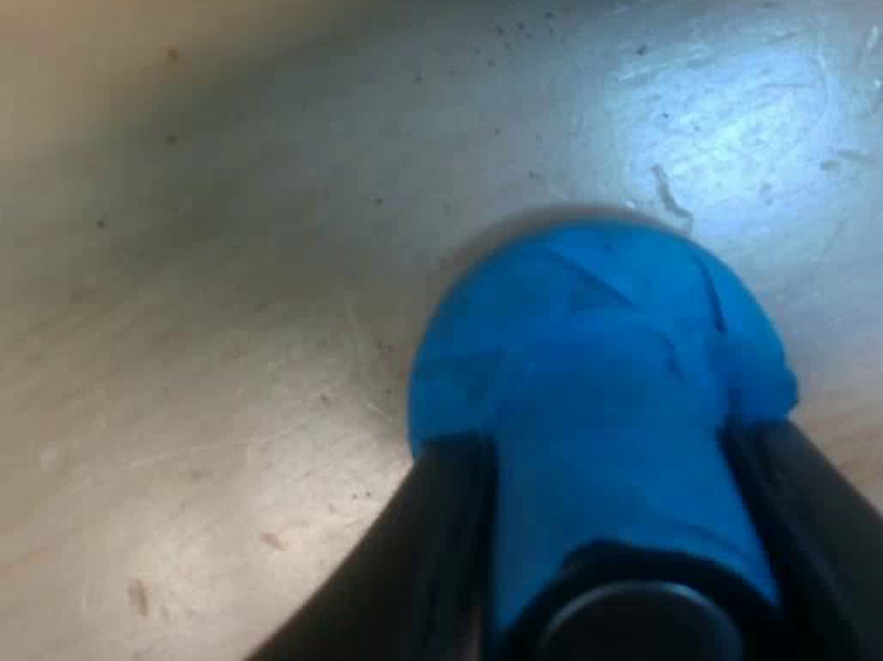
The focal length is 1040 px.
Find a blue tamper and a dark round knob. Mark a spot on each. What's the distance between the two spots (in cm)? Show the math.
Blue tamper: at (595, 351), depth ≈ 11.5 cm
Dark round knob: at (639, 624), depth ≈ 8.2 cm
Gap across the image ≈ 1.9 cm
Depth gap = 11.5 - 8.2 = 3.3 cm
Straight-line distance = √(gap across the image² + depth gap²) = √(1.9² + 3.3²) = 3.8 cm
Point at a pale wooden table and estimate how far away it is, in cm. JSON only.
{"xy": [258, 181], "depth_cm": 13.6}
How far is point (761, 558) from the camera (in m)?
0.087
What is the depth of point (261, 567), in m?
0.147
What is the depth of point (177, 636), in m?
0.149
